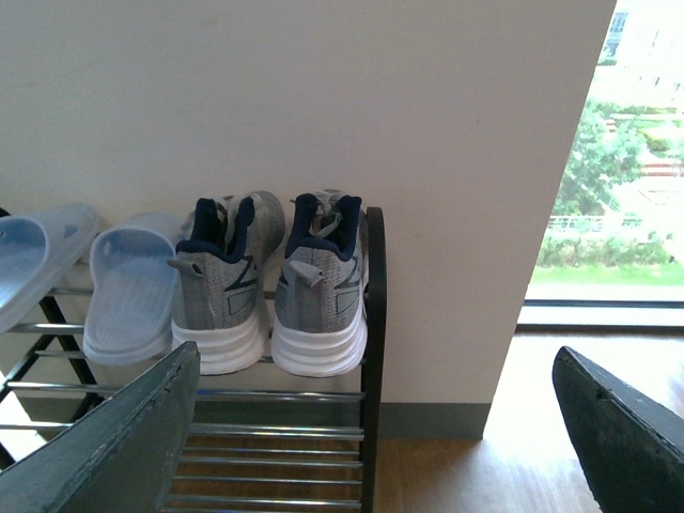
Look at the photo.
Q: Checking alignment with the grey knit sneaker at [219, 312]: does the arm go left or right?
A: left
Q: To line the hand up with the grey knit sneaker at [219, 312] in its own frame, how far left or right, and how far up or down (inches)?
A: left: 4.4 in; down: 5.8 in
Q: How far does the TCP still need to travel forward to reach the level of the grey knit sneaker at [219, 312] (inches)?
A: around 8.4 in
